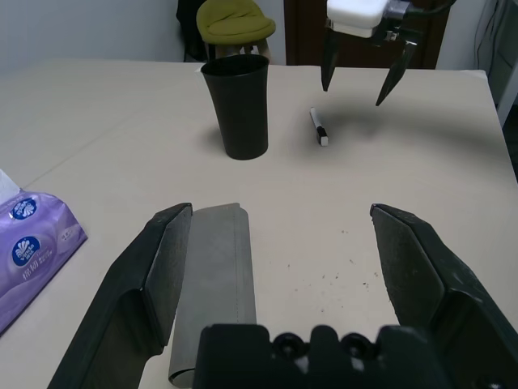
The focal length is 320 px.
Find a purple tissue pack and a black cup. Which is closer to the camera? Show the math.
Purple tissue pack: at (42, 234), depth ≈ 28.0 cm
Black cup: at (236, 79), depth ≈ 34.3 cm
Compare the depths: 28.0 < 34.3
Closer: purple tissue pack
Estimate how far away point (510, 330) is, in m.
0.07
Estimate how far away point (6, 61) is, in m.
1.29
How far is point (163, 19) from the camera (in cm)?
206.1
